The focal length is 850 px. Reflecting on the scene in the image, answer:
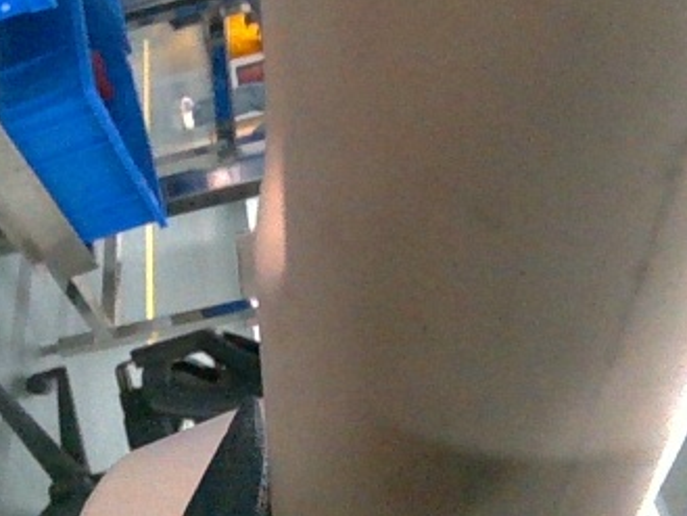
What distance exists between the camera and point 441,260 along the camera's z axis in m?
0.05

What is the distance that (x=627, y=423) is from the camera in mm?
60

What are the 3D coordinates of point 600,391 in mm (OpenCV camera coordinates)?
(17, 9, 58)

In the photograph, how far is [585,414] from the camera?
0.191ft

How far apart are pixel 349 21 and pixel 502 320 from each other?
2.1 cm

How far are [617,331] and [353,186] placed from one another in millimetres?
19

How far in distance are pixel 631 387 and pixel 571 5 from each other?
2.7 cm

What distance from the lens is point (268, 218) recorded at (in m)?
0.06

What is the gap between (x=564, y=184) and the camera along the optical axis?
0.05m

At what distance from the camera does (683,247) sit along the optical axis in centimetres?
5.2

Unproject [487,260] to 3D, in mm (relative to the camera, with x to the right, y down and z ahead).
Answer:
(9, 0, 52)

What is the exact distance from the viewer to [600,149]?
0.158 ft

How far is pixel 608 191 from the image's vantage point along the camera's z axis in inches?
1.93

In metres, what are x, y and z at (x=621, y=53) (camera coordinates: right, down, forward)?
(0.014, -0.011, 0.045)

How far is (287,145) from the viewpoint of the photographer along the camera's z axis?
55 mm
